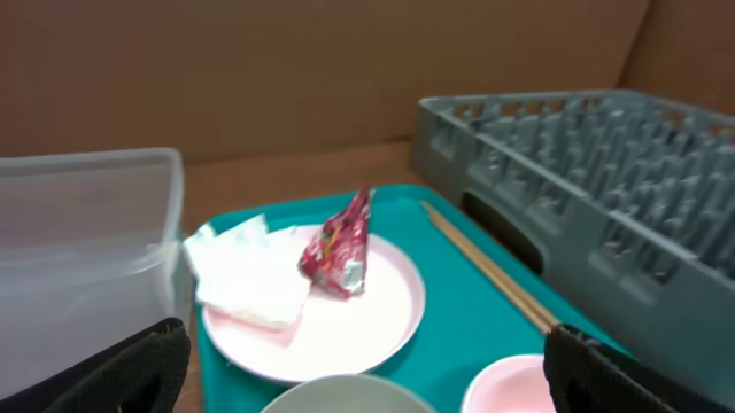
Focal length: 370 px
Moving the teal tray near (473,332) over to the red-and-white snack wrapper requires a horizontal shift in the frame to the left.
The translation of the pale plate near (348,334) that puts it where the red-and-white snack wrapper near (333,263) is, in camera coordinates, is 1 in left, 2 in up and 2 in forward.
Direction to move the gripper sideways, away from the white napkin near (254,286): right.
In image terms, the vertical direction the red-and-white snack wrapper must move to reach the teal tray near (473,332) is down.
